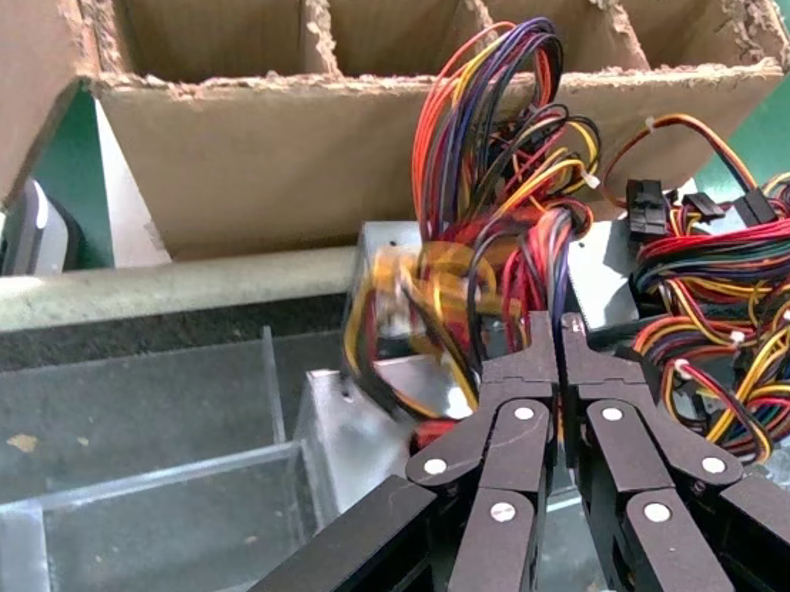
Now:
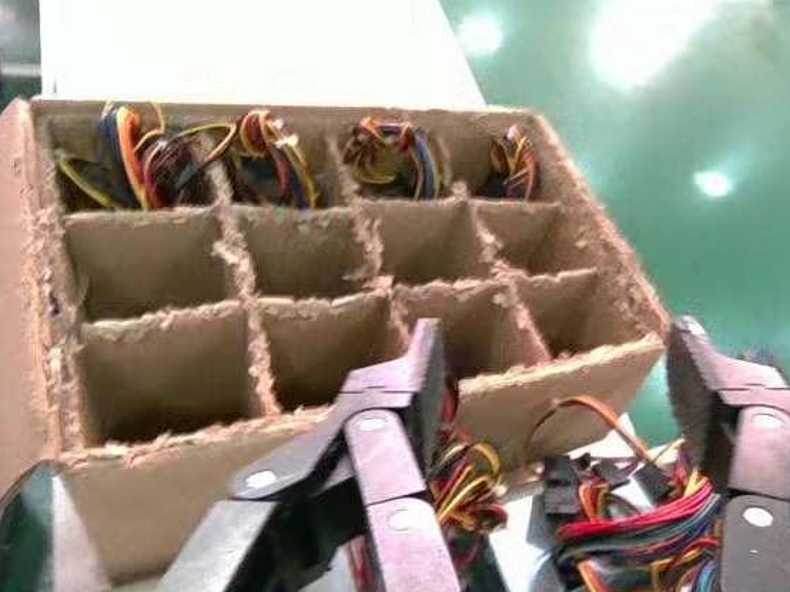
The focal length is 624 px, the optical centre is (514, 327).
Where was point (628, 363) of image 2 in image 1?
[739, 85]
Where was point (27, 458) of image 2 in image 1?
[64, 72]
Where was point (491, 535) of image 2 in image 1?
[570, 247]
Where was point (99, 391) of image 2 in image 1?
[140, 45]
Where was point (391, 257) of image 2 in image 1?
out of view
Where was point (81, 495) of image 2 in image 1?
[127, 132]
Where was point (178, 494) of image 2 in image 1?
[232, 153]
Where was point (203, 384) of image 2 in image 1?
[255, 59]
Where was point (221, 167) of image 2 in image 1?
out of view
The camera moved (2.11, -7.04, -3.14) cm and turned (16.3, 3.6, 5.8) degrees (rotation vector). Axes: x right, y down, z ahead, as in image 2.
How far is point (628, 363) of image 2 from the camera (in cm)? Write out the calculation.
Same point in image 1: (739, 85)
Lens distortion: small
With the camera's turn undone = (739, 85) rotated by (-16.3, -3.6, -5.8) degrees = (667, 259)
Disparity in y = 259 - 363 = -104 px
Pixels from centre = 259 - 327 = -68 px
Depth = (focal length · move down - pixels from centre · move ahead) / disparity = (624 · (-7.04) - (-68) · (-3.14)) / (-104) = (-4392.96 - 213.52) / (-104) = -4606.48 / (-104) = 44.3 cm
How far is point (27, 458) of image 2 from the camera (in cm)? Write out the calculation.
Same point in image 1: (64, 72)
Lens distortion: small
With the camera's turn undone = (64, 72) rotated by (-16.3, -3.6, -5.8) degrees = (18, 301)
Disparity in y = 301 - 458 = -157 px
Pixels from centre = 301 - 327 = -26 px
Depth = (focal length · move down - pixels from centre · move ahead) / disparity = (624 · (-7.04) - (-26) · (-3.14)) / (-157) = (-4392.96 - 81.64) / (-157) = -4474.6 / (-157) = 28.5 cm
